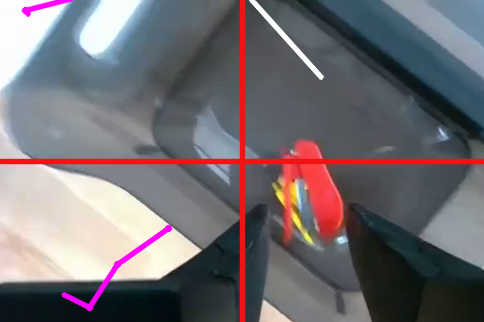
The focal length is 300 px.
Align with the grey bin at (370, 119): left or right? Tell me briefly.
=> Right!
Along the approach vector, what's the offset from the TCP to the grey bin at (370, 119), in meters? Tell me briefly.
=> Around 0.078 m to go.
